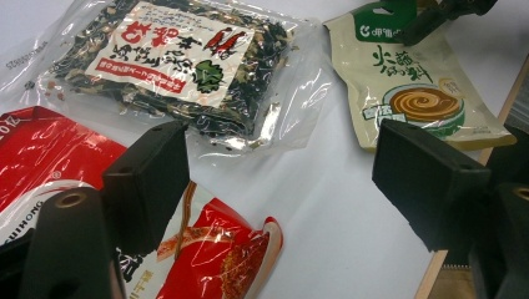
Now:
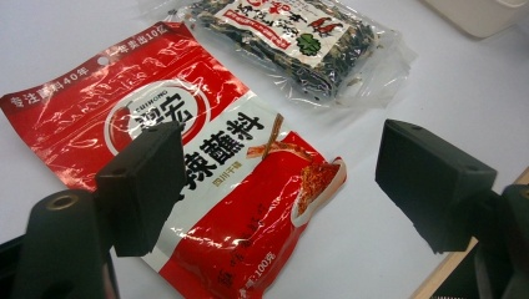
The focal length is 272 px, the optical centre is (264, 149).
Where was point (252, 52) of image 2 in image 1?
[140, 111]
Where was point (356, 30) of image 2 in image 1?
[263, 34]
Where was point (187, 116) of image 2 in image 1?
hidden
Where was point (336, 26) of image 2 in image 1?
[238, 37]
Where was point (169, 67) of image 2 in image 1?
[38, 167]
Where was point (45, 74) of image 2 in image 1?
out of view
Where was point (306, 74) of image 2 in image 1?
[209, 121]
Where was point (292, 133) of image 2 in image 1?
[207, 207]
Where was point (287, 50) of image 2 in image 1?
[182, 93]
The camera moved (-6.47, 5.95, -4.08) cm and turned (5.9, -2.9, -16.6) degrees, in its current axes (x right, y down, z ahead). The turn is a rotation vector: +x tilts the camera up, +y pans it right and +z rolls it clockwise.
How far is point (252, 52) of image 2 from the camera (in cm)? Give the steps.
Same point in image 1: (140, 111)
Lens distortion: small
With the camera's turn undone = (140, 111) rotated by (-5.9, 2.9, 16.6) degrees = (169, 109)
Shift in x = 169 - 252 = -83 px
Pixels from centre = 169 - 264 = -95 px
Depth = (focal length · move right - pixels from centre · move ahead) / shift = (272 · (-6.47) - (-95) · (-4.08)) / (-83) = (-1759.84 - 387.6) / (-83) = -2147.44 / (-83) = 25.9 cm
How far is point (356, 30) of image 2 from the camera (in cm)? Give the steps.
Same point in image 1: (263, 34)
Lens distortion: small
With the camera's turn undone = (263, 34) rotated by (-5.9, 2.9, 16.6) degrees = (304, 71)
Shift in x = 304 - 356 = -52 px
Pixels from centre = 304 - 264 = 40 px
Depth = (focal length · move right - pixels from centre · move ahead) / shift = (272 · (-6.47) - 40 · (-4.08)) / (-52) = (-1759.84 - (-163.2)) / (-52) = -1596.64 / (-52) = 30.7 cm
